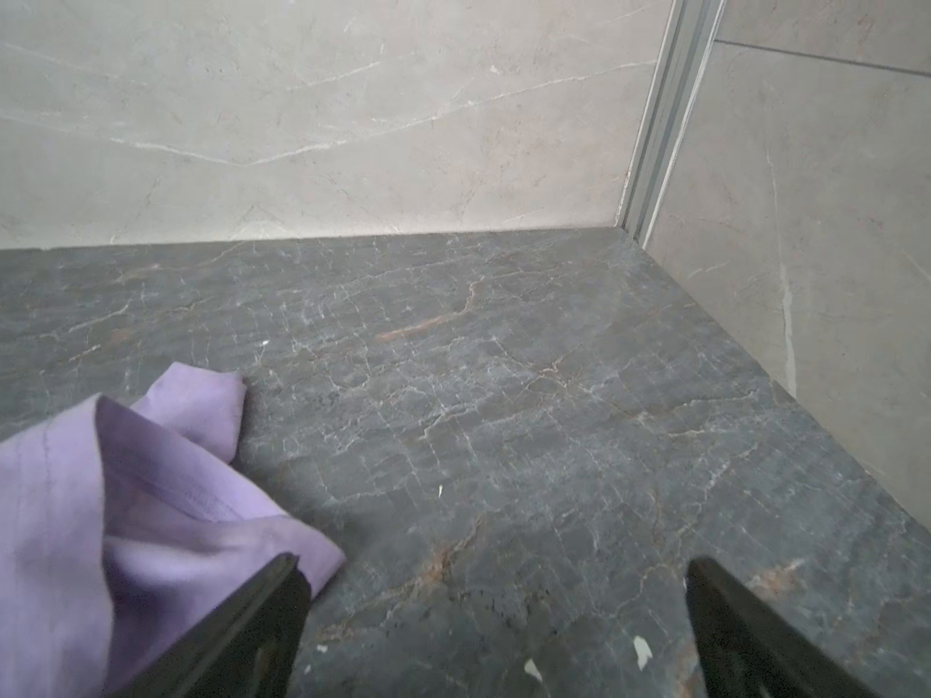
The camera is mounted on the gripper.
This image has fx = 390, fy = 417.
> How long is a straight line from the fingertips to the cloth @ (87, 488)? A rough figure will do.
15 cm
